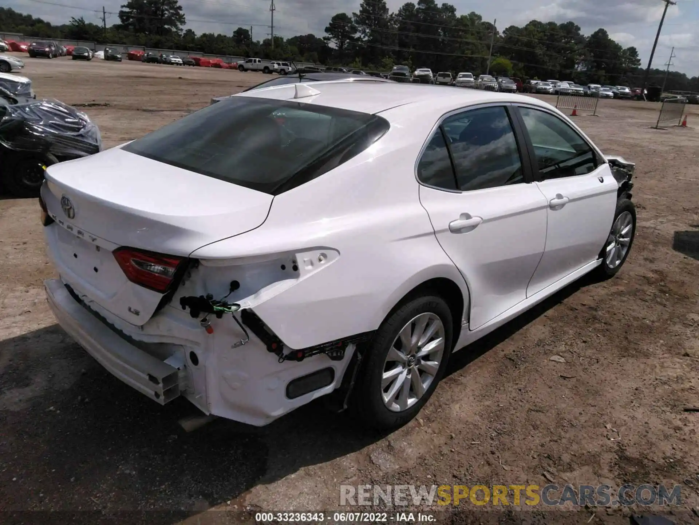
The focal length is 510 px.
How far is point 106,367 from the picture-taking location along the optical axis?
2.44m

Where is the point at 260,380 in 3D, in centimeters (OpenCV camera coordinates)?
(-37, 48, 212)

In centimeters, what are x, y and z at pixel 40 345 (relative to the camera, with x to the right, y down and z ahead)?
(-210, 56, 350)

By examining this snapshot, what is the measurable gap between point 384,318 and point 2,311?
3.19 m

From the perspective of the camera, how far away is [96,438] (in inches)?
106

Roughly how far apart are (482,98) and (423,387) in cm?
183

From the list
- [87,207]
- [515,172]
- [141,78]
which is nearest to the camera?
[87,207]

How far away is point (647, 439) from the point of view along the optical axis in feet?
9.53

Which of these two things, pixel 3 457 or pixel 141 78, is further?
pixel 141 78

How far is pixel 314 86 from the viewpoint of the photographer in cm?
335

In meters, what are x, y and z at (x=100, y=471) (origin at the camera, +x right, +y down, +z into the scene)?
(-1.20, 1.00, 2.47)

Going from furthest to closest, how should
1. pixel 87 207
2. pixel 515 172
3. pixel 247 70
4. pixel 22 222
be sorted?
pixel 247 70 > pixel 22 222 > pixel 515 172 > pixel 87 207

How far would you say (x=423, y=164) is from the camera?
2.73 m

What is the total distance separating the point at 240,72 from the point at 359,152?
6504cm

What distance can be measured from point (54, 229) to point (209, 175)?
102 centimetres

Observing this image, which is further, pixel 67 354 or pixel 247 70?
pixel 247 70

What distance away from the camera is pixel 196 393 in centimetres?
220

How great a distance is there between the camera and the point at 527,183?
11.1ft

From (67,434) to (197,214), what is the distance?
1.54 meters

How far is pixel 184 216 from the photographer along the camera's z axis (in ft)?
6.68

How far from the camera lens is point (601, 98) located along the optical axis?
4731 centimetres

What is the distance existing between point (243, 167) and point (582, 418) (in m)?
2.41
